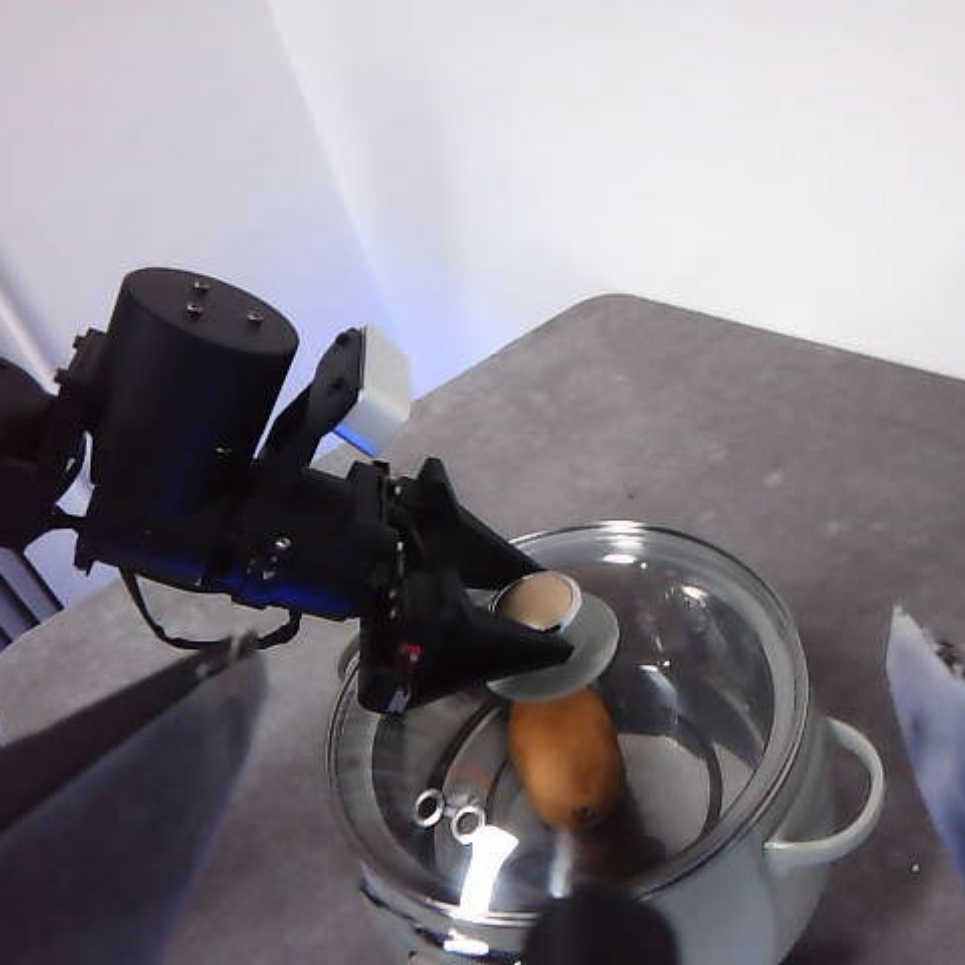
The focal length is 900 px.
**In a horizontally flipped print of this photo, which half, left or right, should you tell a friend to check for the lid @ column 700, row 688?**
left

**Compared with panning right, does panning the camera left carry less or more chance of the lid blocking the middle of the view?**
less

